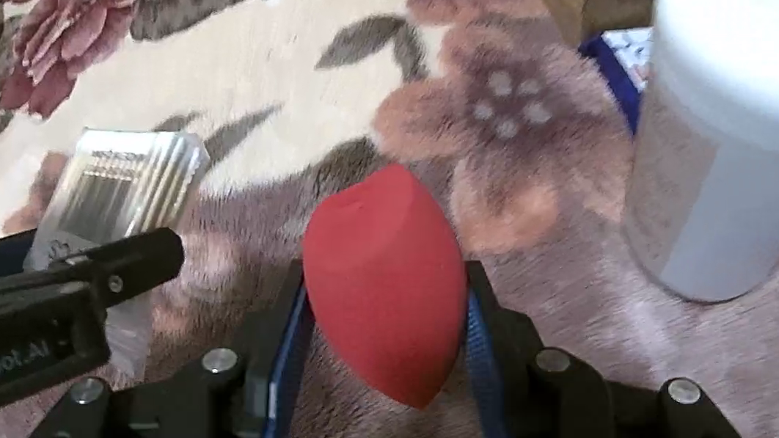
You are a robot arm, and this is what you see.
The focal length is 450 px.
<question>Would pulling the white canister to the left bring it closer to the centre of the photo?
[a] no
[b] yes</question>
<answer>b</answer>
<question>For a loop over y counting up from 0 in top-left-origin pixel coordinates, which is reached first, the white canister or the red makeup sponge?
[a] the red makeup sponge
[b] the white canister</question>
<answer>b</answer>
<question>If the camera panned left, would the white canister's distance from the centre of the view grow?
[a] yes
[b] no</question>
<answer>a</answer>
